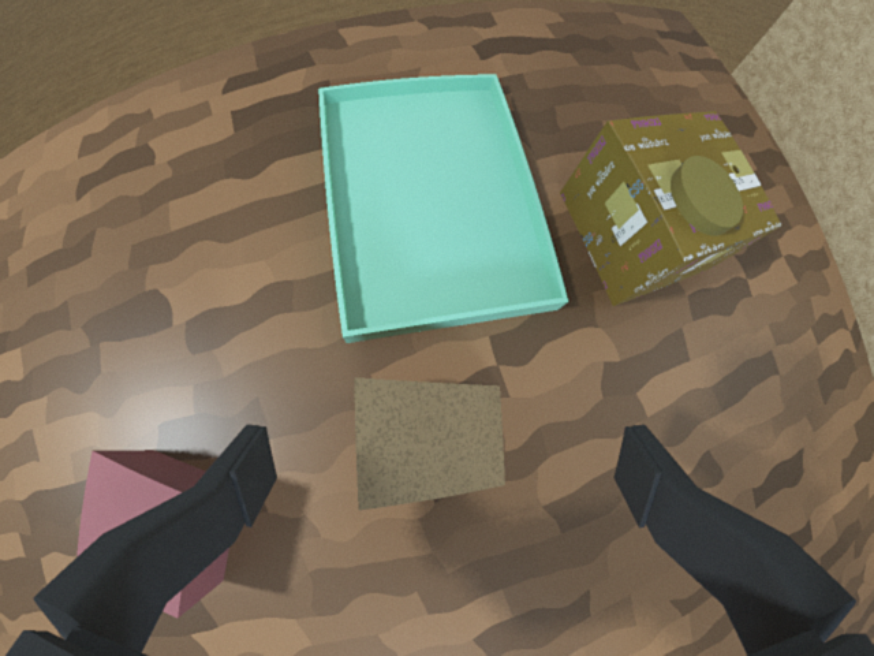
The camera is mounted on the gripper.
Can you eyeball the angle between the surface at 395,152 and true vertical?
About 90 degrees.

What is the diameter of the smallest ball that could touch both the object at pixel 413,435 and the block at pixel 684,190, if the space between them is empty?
About 3 inches.

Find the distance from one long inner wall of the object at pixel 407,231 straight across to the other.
About 4 inches.

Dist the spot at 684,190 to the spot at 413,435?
About 5 inches.

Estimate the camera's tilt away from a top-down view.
About 15 degrees.

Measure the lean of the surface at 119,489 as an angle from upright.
About 90 degrees.

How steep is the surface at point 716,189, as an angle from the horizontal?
About 0 degrees.

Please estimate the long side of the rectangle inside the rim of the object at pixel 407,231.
About 5 inches.

